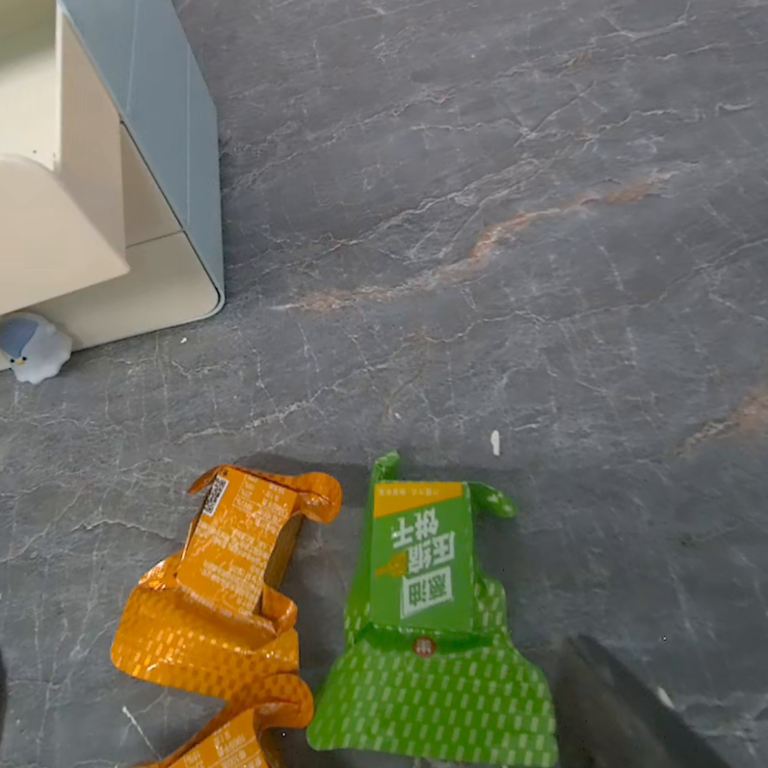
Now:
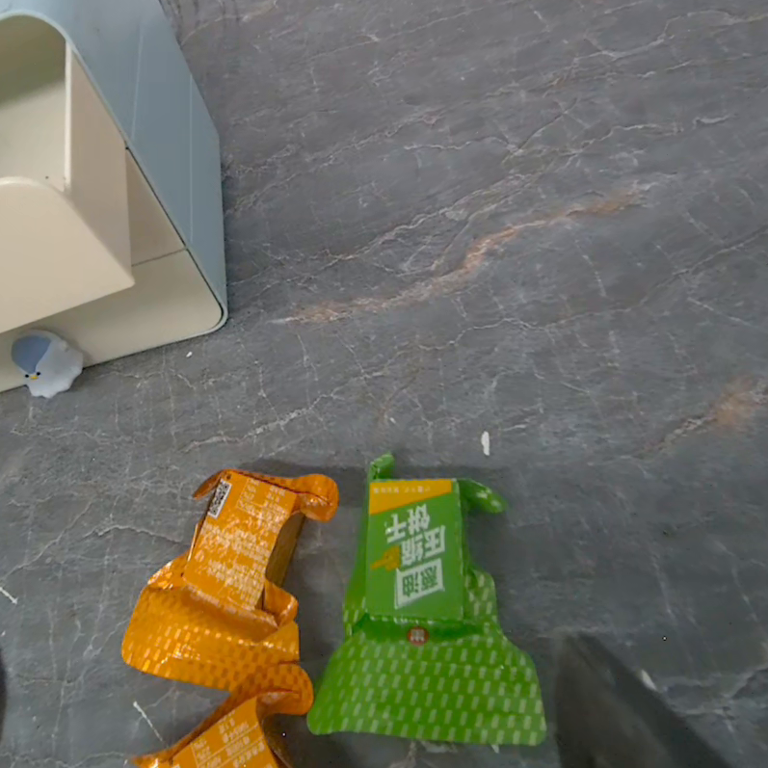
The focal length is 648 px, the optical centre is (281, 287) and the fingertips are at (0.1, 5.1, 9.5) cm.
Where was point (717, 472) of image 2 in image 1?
[739, 480]
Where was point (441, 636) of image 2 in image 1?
[449, 648]
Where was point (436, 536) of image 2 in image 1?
[444, 542]
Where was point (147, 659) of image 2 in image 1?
[138, 663]
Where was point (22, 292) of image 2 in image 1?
[5, 277]
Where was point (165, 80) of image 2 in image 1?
[162, 48]
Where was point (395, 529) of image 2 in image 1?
[402, 534]
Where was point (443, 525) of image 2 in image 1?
[452, 530]
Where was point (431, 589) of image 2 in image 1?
[439, 598]
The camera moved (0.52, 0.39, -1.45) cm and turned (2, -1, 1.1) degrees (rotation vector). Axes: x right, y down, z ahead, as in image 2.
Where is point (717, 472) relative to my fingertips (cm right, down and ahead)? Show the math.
In image 1: (739, 480)
Lens distortion: small
Corrected for the turn = (739, 480) rotated by (-2, 1, -1.1) degrees = (765, 498)
Shift in x = 765 − 717 = 48 px
Pixels from centre = 765 − 281 = 484 px
Depth = (focal length × move right − pixels from centre × move ahead) ÷ shift = (648 × 0.52 − 484 × (-1.45)) ÷ 48 = (336.96 − (-701.8)) ÷ 48 = 1038.76 ÷ 48 = 21.6 cm
Right of the camera ≈ 14.6 cm
Down from the camera ≈ 5.8 cm
Offset = (right, down, depth) − fingertips = (14.6, 5.8, 21.6) − (0.1, 5.1, 9.5) = (14.5, 0.7, 12.1) cm
Between the fingers? no
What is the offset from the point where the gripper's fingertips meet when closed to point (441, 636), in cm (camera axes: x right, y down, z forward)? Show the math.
In image 1: (449, 648)
Lens distortion: small
Corrected for the turn = (449, 648) rotated by (-2, 1, -1.1) degrees = (472, 677)
Shift in y = 677 − 636 = 41 px
Pixels from centre = 677 − 287 = 390 px
Depth = (focal length × move down − pixels from centre × move ahead) ÷ shift = (648 × 0.39 − 390 × (-1.45)) ÷ 41 = (252.72 − (-565.5)) ÷ 41 = 818.22 ÷ 41 = 20.0 cm
Right of the camera ≈ 5.0 cm
Down from the camera ≈ 10.1 cm
Offset = (right, down, depth) − fingertips = (5.0, 10.1, 20.0) − (0.1, 5.1, 9.5) = (4.9, 5.0, 10.5) cm
Between the fingers? no
